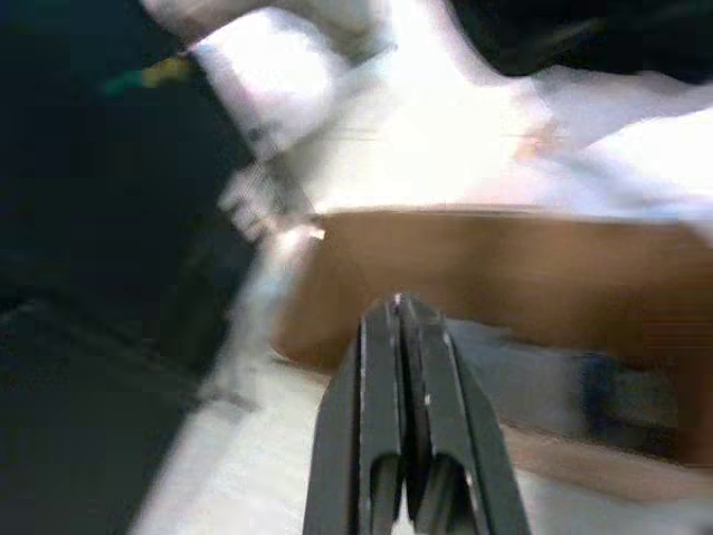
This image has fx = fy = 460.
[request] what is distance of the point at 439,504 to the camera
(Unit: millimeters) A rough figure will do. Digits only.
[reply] 68
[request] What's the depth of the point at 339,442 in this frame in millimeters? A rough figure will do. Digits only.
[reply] 70
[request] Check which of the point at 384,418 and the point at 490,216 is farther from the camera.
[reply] point at 490,216
